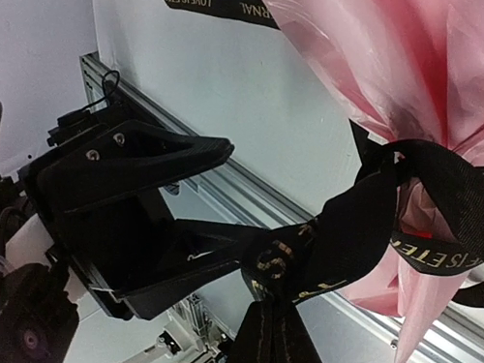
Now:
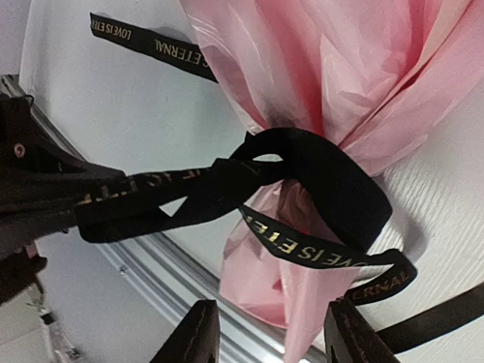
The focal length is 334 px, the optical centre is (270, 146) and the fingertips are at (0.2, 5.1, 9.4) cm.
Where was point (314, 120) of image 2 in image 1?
[436, 106]
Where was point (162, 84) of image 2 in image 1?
[255, 48]
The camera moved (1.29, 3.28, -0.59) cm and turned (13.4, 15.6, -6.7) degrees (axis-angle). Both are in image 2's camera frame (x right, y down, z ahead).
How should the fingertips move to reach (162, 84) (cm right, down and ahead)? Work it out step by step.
Match in image 1: (255, 48)
Lens distortion: small
With the camera's turn undone = (255, 48) rotated by (-13.4, -15.6, 6.7) degrees = (170, 120)
Parallax in y = 120 − 84 = 36 px
Pixels from centre = 120 − 146 = -26 px
Depth = (focal length × move down − pixels from centre × move ahead) / parallax = (334 × 3.28 − (-26) × (-0.59)) / 36 = (1095.52 − 15.34) / 36 = 1080.18 / 36 = 30.0 cm
Right of the camera ≈ -10.2 cm
Down from the camera ≈ -5.9 cm
Offset = (right, down, depth) − fingertips = (-10.2, -5.9, 30.0) − (0.2, 5.1, 9.4) = (-10.4, -11.0, 20.6) cm
Between the fingers? no
